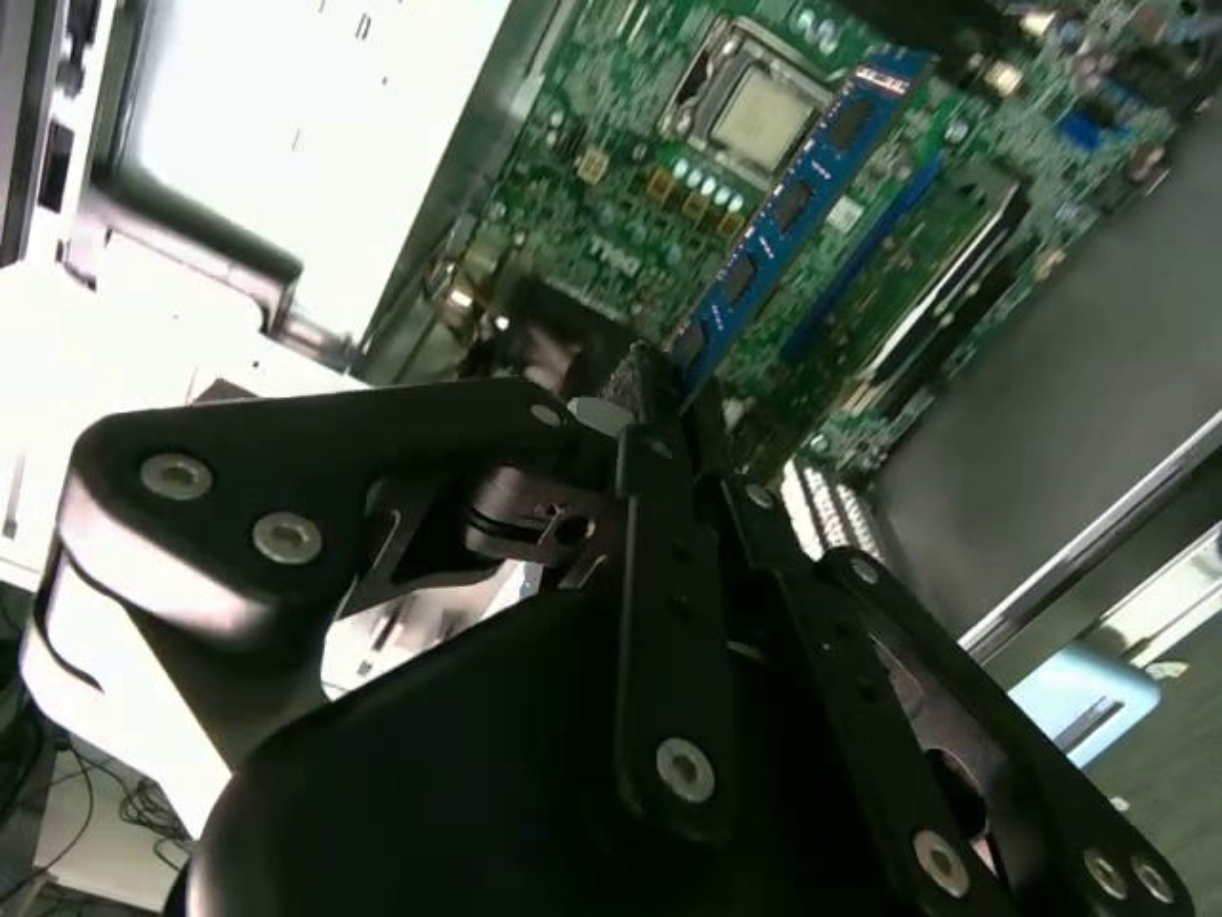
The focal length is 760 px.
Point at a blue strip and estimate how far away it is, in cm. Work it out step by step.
Pixel: (871, 100)
Edges: (682, 370), (908, 50)
Span in pixels = √((908 - 682)² + (370 - 50)²) = 392 px
Real span ≈ 7.0 cm
Distance = focal length × real span / span in pixels = 760 × 7.0 / 392 = 13.6 cm
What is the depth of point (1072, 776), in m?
0.093
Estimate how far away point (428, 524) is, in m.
0.105
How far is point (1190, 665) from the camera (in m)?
1.688
